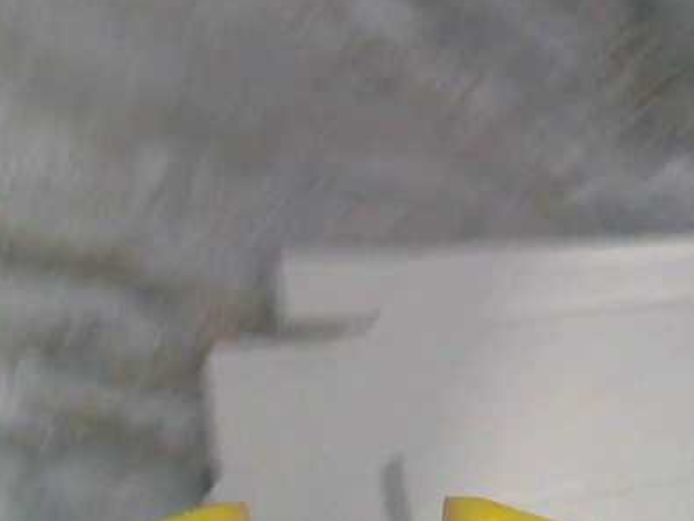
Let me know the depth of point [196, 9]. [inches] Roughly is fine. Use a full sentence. In this image, the depth of point [196, 9] is roughly 10 inches.
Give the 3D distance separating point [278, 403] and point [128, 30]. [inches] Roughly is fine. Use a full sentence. The estimated distance from point [128, 30] to point [278, 403] is 6 inches.
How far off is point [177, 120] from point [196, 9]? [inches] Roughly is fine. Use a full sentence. Going straight from point [196, 9] to point [177, 120] covers 2 inches.
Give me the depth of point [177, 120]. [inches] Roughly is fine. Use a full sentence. The camera's distance to point [177, 120] comes out to 10 inches.
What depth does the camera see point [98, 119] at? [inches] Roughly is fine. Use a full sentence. The range from the camera to point [98, 119] is 9 inches.
